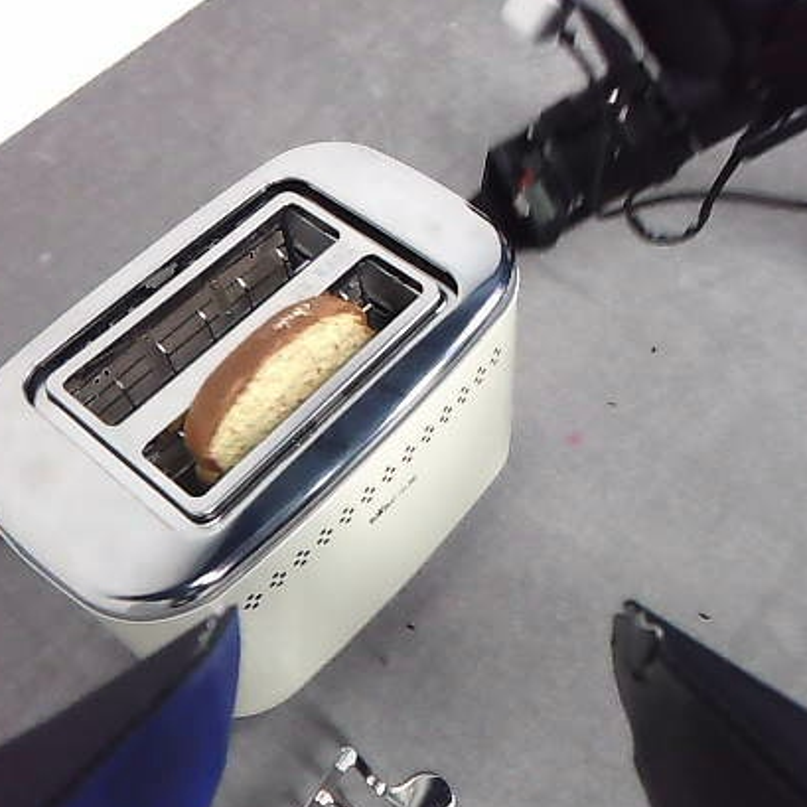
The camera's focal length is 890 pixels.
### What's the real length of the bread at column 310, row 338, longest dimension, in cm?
about 9.4 centimeters

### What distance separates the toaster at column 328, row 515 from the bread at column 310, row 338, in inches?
about 3.0 inches

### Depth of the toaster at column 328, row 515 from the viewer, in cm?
about 37.8 centimeters

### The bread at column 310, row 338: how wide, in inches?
about 1.4 inches

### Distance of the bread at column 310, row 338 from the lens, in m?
about 0.385 meters

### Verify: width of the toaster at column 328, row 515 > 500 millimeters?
no

